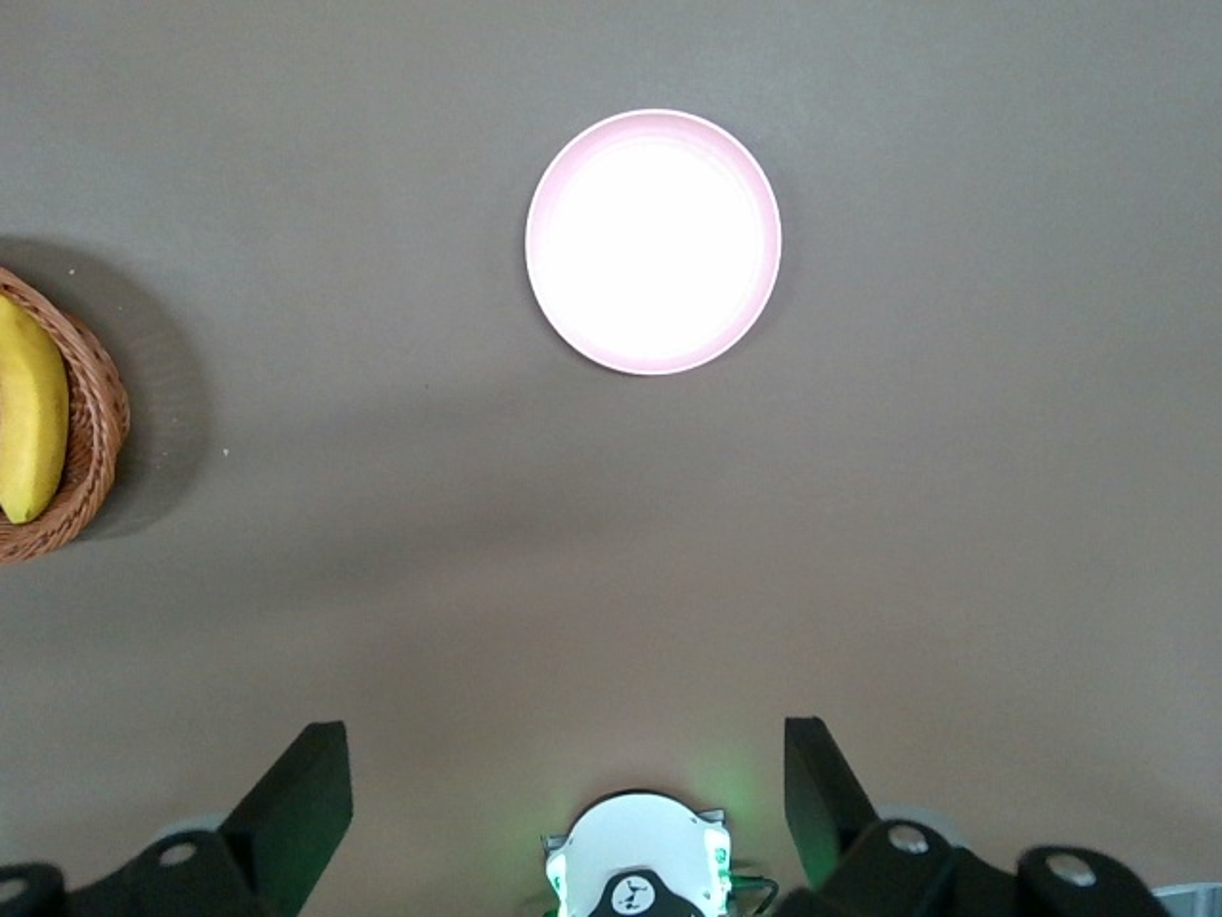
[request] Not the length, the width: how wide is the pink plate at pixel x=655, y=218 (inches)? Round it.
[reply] ~8 inches.
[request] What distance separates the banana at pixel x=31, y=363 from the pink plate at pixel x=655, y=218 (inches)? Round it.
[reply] ~19 inches.
